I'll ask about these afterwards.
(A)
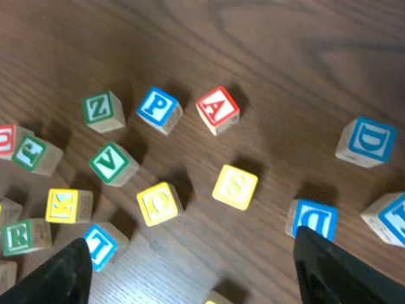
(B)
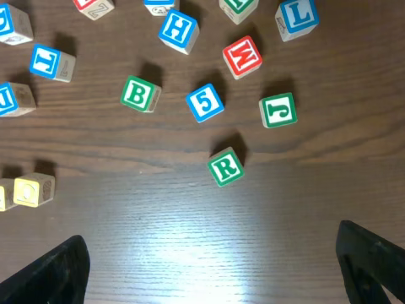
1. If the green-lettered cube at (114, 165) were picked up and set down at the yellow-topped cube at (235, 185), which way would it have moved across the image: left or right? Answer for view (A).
right
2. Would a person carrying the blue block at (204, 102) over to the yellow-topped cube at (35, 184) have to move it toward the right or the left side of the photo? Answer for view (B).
left
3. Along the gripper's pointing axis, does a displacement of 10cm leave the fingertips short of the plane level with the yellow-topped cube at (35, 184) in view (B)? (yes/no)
Yes
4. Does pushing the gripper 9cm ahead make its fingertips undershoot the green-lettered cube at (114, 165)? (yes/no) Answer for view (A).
Yes
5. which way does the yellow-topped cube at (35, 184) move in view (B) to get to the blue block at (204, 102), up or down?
up
